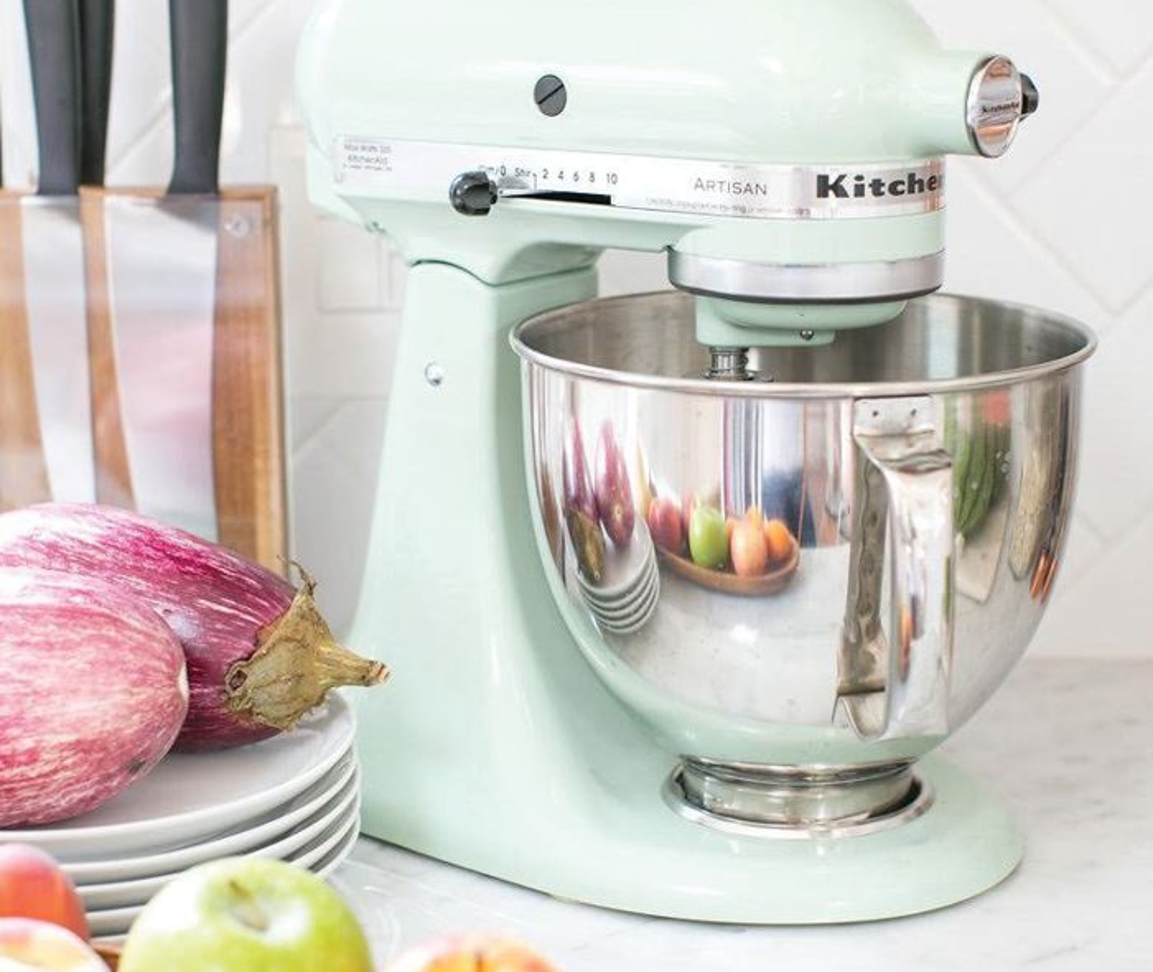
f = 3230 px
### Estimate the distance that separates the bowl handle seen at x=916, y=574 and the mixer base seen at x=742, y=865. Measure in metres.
0.16 meters

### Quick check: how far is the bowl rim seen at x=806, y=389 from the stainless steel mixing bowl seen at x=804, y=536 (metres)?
0.06 meters

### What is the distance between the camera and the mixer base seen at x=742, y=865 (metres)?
1.32 meters

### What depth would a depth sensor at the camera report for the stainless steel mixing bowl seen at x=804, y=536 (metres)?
1.25 meters

